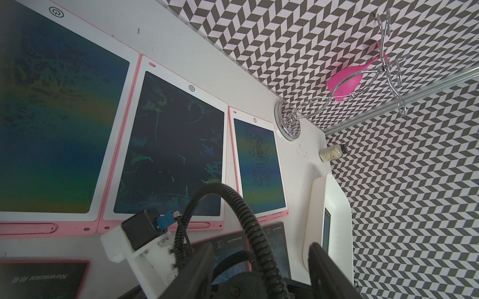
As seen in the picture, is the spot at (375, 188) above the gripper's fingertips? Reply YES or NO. YES
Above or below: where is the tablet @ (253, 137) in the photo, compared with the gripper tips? above
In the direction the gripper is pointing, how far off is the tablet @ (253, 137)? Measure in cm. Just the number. 40.2
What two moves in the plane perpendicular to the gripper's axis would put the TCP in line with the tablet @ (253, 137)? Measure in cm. 1.0 to the right, 8.4 down
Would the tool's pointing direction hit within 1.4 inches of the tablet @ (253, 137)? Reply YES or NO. NO
